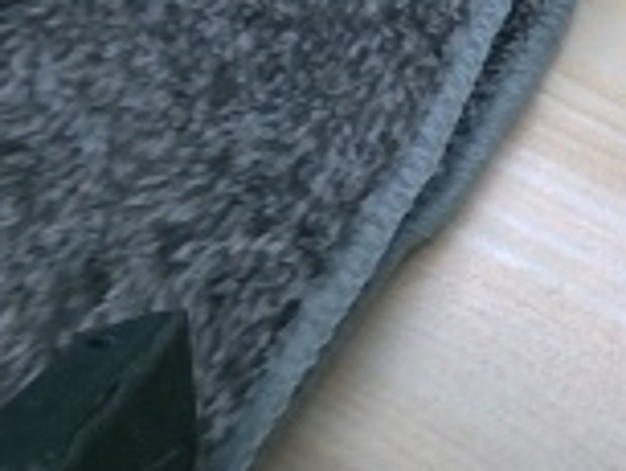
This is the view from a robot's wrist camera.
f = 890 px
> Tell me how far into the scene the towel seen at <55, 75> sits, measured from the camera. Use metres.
Looks like 0.142 m.
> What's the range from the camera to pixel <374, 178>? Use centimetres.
Close to 13.9 cm.
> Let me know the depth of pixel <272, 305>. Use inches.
Roughly 5.0 in from the viewpoint.
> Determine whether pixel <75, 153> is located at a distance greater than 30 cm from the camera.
no
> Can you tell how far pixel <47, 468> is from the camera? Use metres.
0.068 m or so.
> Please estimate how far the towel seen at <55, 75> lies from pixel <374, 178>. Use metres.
It comes to 0.050 m.
